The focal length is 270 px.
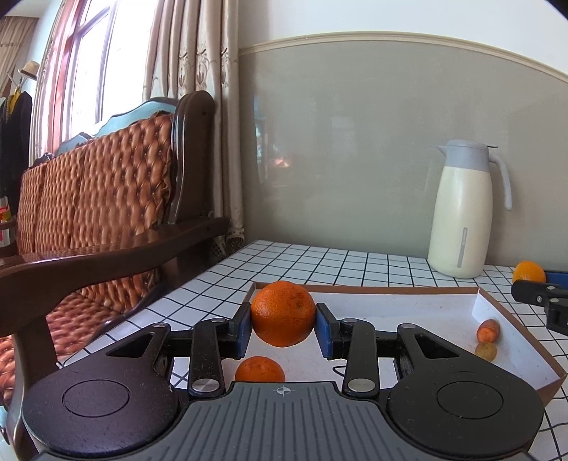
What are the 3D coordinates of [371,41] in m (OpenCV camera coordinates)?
(0.219, -0.518, 0.501)

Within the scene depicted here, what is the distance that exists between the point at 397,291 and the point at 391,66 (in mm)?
544

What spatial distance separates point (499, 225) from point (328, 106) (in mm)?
530

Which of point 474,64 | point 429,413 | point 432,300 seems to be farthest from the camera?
point 474,64

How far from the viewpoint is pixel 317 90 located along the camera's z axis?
0.59 metres

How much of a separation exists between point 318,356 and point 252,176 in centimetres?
55.8

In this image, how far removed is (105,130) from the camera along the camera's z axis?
71.7cm

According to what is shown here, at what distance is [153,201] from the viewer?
56.7 cm

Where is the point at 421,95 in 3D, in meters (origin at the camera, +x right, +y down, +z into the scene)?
(0.328, -0.361, 0.504)

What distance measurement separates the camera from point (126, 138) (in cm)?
61.5

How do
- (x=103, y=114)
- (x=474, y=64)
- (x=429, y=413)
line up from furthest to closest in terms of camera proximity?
(x=103, y=114), (x=474, y=64), (x=429, y=413)

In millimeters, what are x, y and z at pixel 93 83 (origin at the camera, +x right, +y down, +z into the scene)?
(-1093, -920, 1004)

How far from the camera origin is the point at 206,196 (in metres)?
0.69

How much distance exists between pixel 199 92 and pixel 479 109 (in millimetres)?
699

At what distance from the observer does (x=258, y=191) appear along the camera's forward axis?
72.2 cm

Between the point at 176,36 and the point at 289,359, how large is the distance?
2.909 ft

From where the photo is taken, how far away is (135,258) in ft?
1.29

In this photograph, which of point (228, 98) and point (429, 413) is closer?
point (429, 413)

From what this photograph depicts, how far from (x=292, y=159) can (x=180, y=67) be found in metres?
0.45

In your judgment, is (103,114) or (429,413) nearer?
(429,413)

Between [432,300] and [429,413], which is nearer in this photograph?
[429,413]

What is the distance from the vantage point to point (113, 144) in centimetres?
64.0

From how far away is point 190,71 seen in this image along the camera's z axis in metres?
0.61
